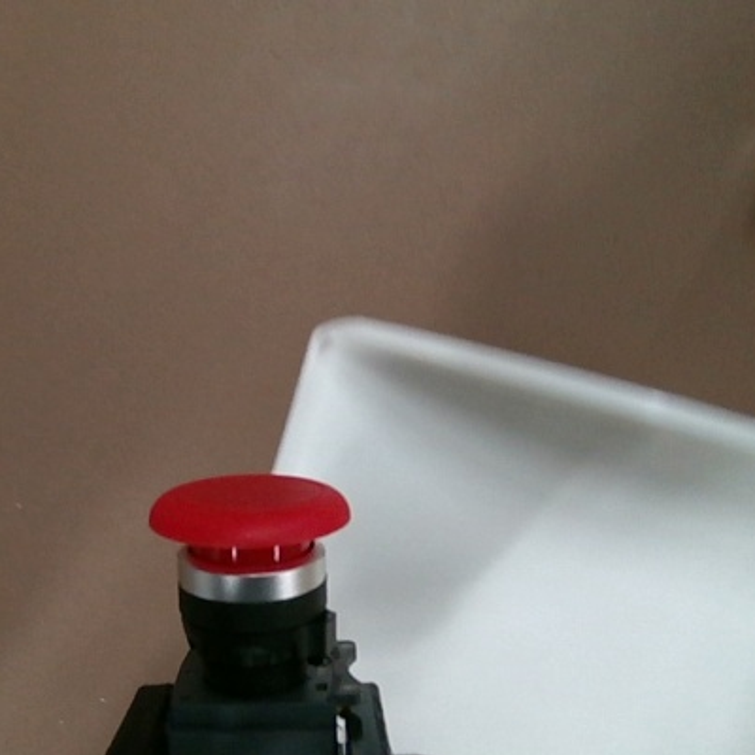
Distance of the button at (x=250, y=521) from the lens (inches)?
5.2in.
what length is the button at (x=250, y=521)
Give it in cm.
3.7cm.
